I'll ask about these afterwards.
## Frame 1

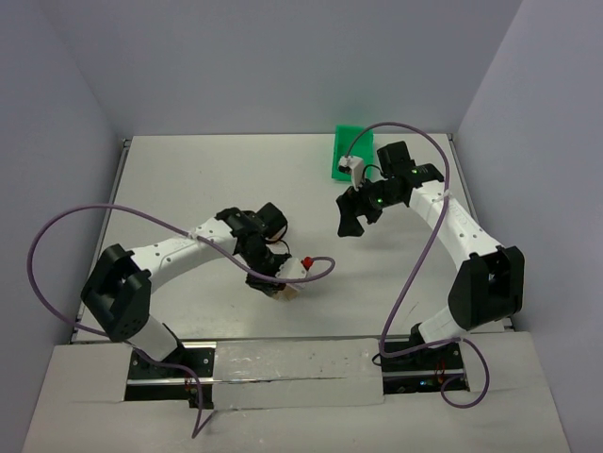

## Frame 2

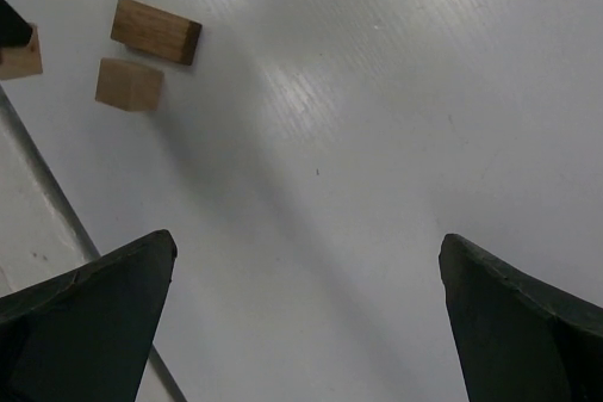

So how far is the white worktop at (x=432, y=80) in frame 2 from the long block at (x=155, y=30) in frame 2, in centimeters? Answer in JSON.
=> {"value_cm": 18}
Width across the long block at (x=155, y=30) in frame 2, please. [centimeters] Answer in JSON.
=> {"value_cm": 3}
